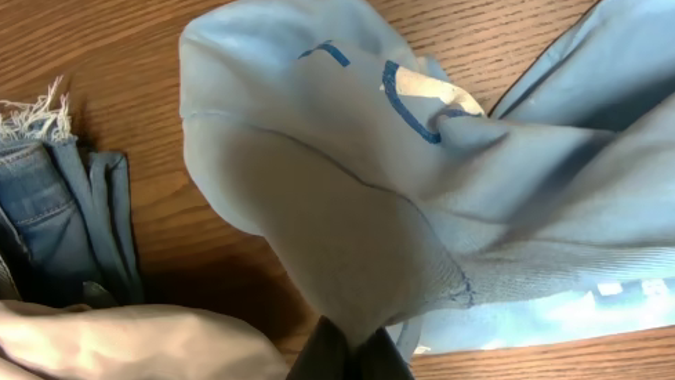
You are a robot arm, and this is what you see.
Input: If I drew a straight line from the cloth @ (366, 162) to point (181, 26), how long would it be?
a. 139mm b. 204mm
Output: a
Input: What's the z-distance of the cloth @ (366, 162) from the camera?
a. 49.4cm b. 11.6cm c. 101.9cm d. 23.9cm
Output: d
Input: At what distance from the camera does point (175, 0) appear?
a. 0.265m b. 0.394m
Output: a
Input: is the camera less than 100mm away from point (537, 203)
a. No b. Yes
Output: a
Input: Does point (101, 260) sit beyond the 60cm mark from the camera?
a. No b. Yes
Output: a
